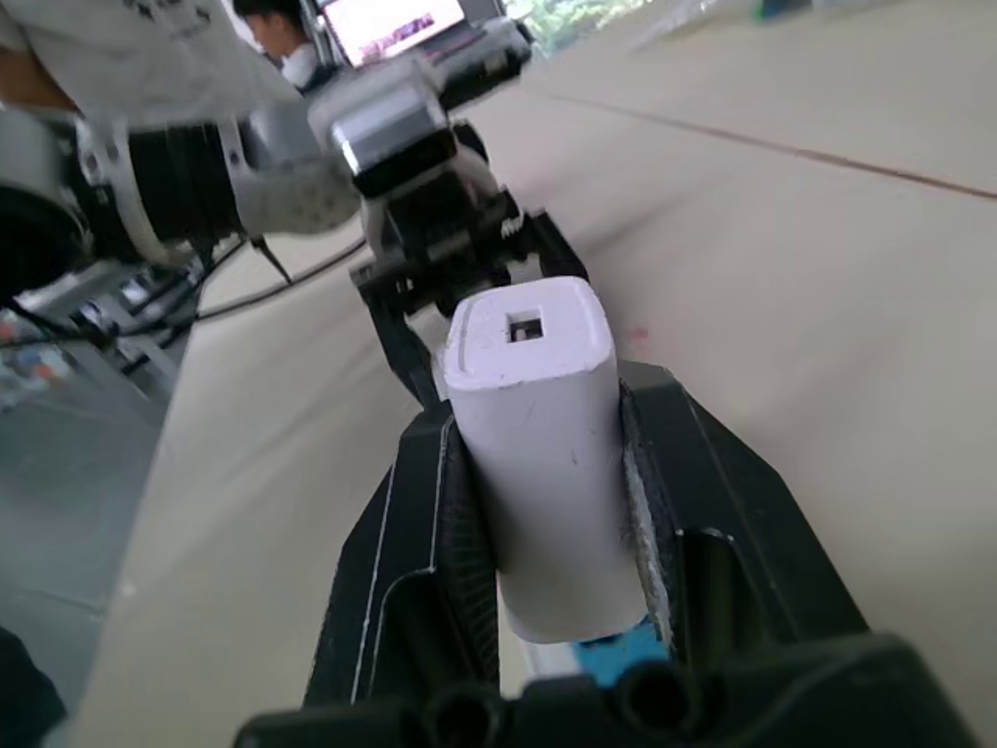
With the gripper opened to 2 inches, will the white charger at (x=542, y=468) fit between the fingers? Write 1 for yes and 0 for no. 1
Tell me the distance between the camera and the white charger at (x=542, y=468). Roughly 3.1 inches
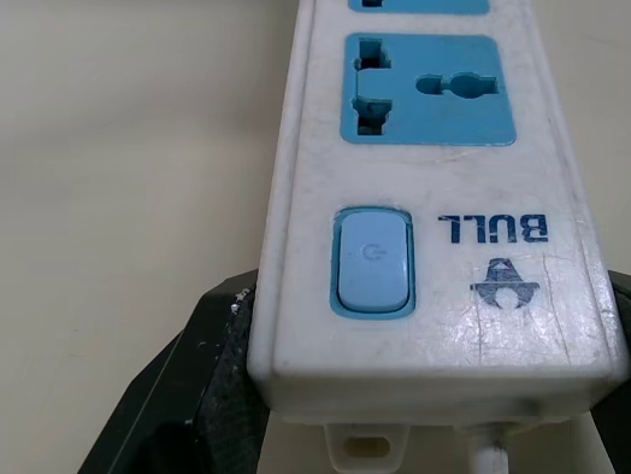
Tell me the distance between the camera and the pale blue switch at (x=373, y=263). Roughly 3.0 inches
